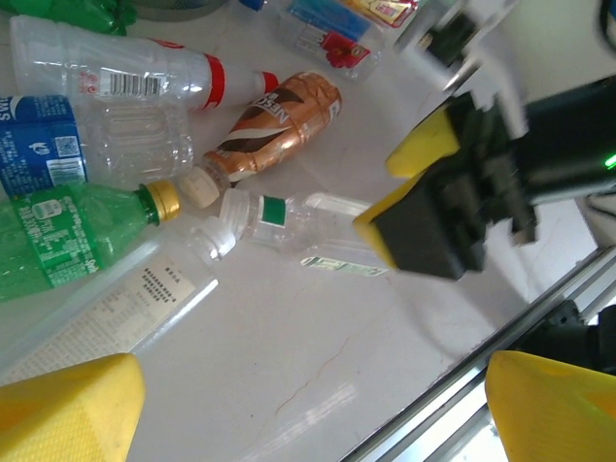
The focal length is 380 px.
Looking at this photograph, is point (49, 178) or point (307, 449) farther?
point (307, 449)

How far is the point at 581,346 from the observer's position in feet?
1.37

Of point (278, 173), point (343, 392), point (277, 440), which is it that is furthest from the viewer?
point (278, 173)

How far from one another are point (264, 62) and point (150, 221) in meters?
0.22

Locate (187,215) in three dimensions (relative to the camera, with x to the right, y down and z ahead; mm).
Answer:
(-94, -12, 295)

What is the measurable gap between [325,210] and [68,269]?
0.703 ft

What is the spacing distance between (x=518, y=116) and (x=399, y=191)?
73 millimetres

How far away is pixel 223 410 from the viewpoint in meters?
0.29

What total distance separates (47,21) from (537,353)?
0.57 metres

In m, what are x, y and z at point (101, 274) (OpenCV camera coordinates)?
(-0.129, 0.027, 0.237)

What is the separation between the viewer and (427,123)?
270 millimetres

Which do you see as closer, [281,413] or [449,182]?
[449,182]

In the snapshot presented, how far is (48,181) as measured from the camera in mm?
235

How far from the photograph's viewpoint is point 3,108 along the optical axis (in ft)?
0.72

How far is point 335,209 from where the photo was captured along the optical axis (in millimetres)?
362

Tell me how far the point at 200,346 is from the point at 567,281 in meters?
0.53

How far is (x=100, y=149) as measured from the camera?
0.804 ft

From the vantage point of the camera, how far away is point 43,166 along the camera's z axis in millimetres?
229

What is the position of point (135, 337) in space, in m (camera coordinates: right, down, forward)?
(-0.102, 0.063, 0.225)

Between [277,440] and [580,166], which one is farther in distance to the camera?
[277,440]

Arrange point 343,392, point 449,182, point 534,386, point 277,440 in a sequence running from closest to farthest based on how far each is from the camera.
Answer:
point 534,386
point 449,182
point 277,440
point 343,392

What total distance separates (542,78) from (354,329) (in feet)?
1.99

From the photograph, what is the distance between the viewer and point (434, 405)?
38.4cm
